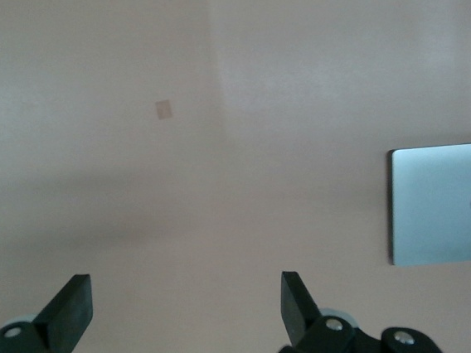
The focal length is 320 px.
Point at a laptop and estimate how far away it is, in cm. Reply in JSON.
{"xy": [431, 176], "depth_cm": 55.6}
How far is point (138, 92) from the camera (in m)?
0.532
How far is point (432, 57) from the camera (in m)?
0.540
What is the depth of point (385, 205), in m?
0.565
